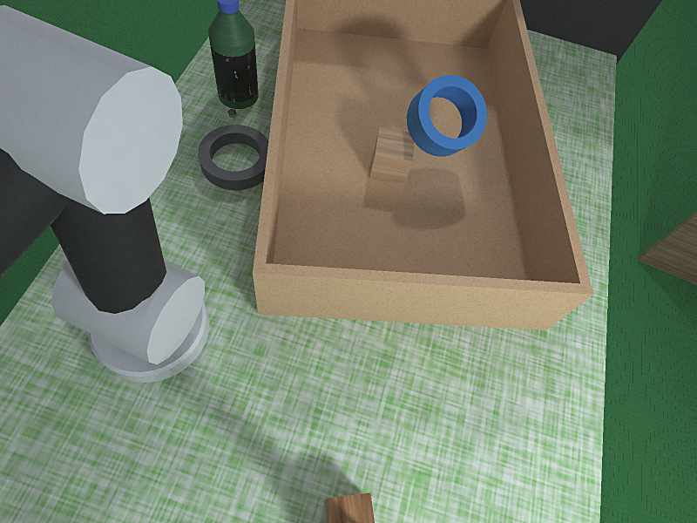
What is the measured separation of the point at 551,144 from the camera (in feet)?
2.255

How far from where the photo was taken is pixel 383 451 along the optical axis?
1.899 ft

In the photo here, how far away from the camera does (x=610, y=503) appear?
4.048ft

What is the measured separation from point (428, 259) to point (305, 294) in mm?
214

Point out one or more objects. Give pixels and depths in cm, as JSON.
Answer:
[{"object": "cube", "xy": [392, 156], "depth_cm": 72.3}, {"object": "bottle", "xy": [233, 56], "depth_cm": 72.3}]

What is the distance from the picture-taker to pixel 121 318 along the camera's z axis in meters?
0.481

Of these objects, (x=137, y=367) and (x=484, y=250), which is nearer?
(x=137, y=367)

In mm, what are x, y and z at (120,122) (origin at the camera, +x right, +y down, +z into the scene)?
(-144, -88, 306)

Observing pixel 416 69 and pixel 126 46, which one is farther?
pixel 126 46

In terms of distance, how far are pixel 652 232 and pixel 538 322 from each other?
1300mm

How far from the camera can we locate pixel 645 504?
124.2 cm

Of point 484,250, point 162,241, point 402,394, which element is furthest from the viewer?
point 484,250

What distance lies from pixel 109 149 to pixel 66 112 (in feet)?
0.105

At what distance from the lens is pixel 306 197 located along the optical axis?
73.9 centimetres

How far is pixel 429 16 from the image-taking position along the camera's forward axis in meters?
0.901

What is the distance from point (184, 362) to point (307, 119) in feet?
1.467

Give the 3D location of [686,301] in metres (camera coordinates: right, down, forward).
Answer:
(1.084, 0.127, 1.554)

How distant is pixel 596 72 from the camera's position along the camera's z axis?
96.5cm
